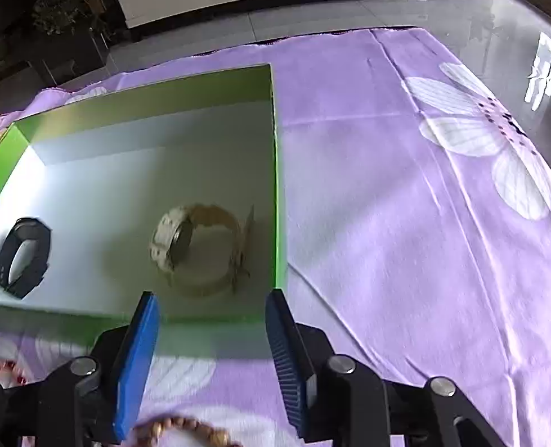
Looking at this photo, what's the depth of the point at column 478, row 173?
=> 26.3 cm
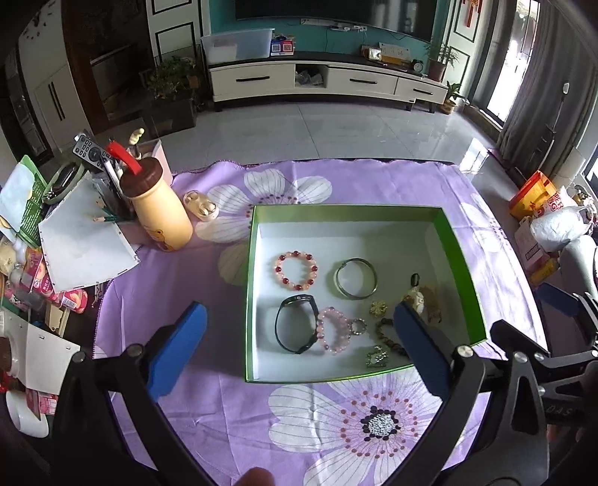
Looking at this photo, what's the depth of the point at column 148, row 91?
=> 119.6 cm
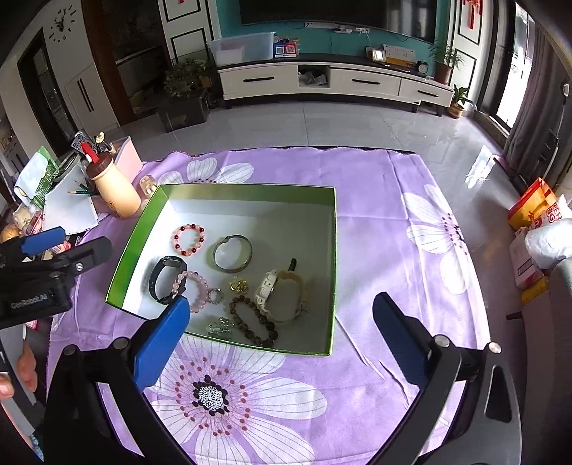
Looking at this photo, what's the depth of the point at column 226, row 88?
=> 142.3 cm
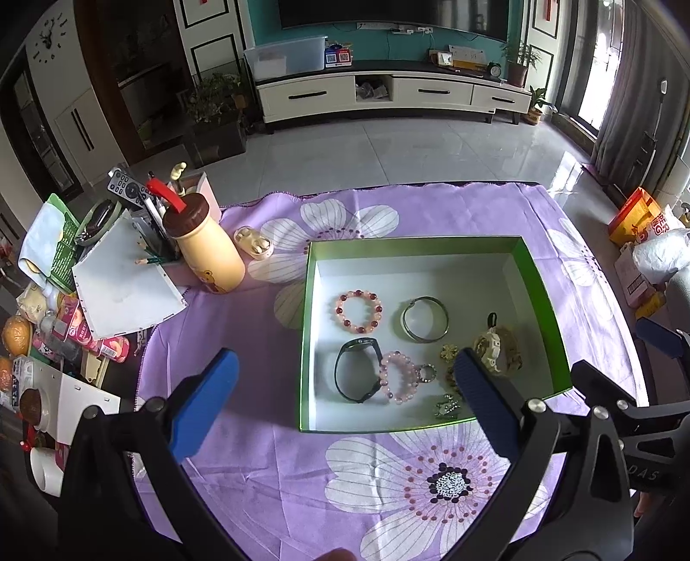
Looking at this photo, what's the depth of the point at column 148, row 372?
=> 28.5 cm
